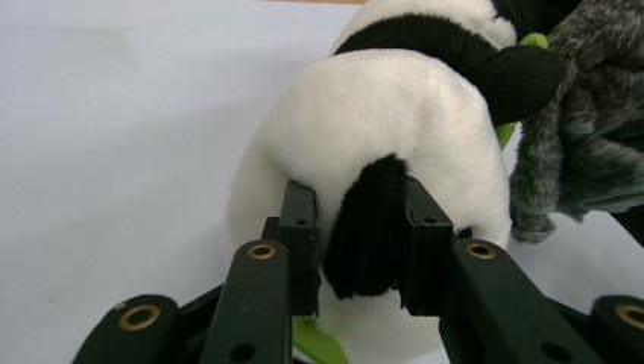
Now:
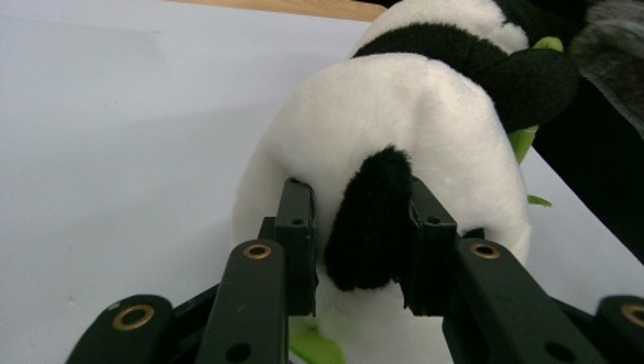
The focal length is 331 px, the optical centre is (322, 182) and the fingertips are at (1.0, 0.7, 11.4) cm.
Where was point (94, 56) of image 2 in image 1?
[65, 57]
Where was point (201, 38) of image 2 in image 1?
[174, 33]
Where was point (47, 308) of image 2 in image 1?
[27, 311]
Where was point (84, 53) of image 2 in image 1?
[54, 55]
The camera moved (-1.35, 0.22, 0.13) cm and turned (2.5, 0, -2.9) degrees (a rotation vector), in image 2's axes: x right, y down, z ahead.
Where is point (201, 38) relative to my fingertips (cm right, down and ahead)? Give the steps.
In image 1: (174, 33)
Lens distortion: small
Corrected for the turn = (174, 33) rotated by (-2.5, 0, 2.9) degrees = (184, 43)
Shift in x = 184 − 201 = -17 px
Pixels from centre = 184 − 322 = -138 px
Depth = (focal length × move right − pixels from centre × move ahead) ÷ shift = (331 × (-1.35) − (-138) × 0.13) ÷ (-17) = (-446.85 − (-17.94)) ÷ (-17) = -428.91 ÷ (-17) = 25.2 cm
Right of the camera ≈ -9.3 cm
Down from the camera ≈ -11.1 cm
From the fingertips = (right, down, depth) − fingertips = (-9.3, -11.1, 25.2) − (1.0, 0.7, 11.4) = (-10.3, -11.8, 13.8) cm
Between the fingers? no
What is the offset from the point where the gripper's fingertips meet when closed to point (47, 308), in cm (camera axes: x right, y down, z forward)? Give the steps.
In image 1: (27, 311)
Lens distortion: small
Corrected for the turn = (27, 311) rotated by (-2.5, 0, 2.9) degrees = (15, 312)
Shift in x = 15 − 47 = -32 px
Pixels from centre = 15 − 322 = -307 px
Depth = (focal length × move right − pixels from centre × move ahead) ÷ shift = (331 × (-1.35) − (-307) × 0.13) ÷ (-32) = (-446.85 − (-39.91)) ÷ (-32) = -406.94 ÷ (-32) = 12.7 cm
Right of the camera ≈ -10.7 cm
Down from the camera ≈ 4.9 cm
From the fingertips = (right, down, depth) − fingertips = (-10.7, 4.9, 12.7) − (1.0, 0.7, 11.4) = (-11.7, 4.2, 1.3) cm
Between the fingers? no
